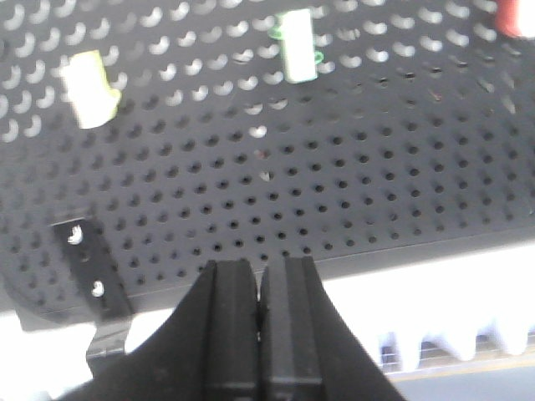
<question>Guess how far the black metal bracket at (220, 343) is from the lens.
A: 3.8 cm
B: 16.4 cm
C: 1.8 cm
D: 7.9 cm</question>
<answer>D</answer>
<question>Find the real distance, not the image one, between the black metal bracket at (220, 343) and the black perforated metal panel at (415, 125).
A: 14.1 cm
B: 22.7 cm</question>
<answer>B</answer>
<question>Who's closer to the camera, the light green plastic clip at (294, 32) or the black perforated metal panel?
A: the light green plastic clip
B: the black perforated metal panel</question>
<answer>A</answer>
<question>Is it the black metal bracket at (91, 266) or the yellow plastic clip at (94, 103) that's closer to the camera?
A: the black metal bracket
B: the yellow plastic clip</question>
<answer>B</answer>
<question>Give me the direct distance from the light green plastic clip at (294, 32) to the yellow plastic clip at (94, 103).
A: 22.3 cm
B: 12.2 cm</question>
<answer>B</answer>
